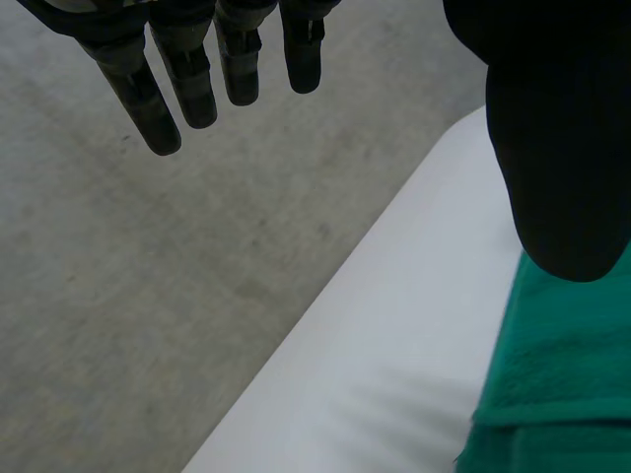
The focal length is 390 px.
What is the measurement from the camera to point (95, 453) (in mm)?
547

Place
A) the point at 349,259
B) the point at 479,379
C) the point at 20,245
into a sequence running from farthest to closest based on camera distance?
the point at 349,259 > the point at 20,245 > the point at 479,379

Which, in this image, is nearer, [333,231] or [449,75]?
[333,231]

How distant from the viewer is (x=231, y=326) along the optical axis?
0.654m

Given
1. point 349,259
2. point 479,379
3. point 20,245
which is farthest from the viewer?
point 349,259

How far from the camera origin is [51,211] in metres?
0.570

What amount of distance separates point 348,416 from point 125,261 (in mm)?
424

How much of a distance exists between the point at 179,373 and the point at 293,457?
0.293 m

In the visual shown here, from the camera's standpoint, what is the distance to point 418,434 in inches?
11.43

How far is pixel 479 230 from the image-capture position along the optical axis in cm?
44.4

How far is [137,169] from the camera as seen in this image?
0.630 metres

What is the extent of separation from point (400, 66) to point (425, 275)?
638mm

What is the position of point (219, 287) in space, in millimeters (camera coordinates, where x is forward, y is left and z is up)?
(655, 164, -80)

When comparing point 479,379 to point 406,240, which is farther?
point 406,240

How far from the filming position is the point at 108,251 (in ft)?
1.948

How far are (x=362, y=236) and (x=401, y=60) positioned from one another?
44.7 centimetres

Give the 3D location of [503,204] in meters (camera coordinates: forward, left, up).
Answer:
(0.447, -0.217, 0.041)

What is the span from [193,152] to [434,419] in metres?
0.567

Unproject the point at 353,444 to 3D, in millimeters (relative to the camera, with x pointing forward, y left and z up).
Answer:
(335, -32, -179)

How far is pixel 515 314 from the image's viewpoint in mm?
300

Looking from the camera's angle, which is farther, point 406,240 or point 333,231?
point 333,231

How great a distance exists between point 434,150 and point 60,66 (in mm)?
727

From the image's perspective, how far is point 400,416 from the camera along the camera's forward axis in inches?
12.52
